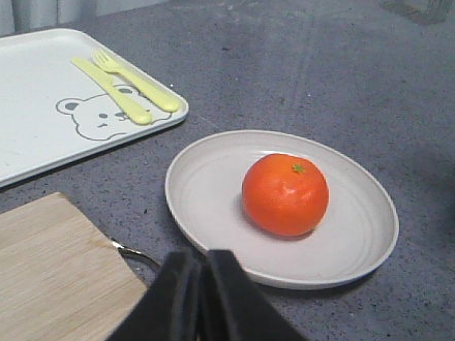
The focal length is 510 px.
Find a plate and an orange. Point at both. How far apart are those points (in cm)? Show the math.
Plate: pixel (355, 236), depth ≈ 43.9 cm
Orange: pixel (283, 188), depth ≈ 40.2 cm
Difference across the image ≈ 8.0 cm
Depth difference = 43.9 − 40.2 = 3.7 cm
Total distance = √(difference across the image² + depth difference²) = √(8.0² + 3.7²) = 8.8 cm
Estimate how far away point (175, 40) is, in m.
0.750
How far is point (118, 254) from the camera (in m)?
0.372
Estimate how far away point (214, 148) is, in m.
0.497
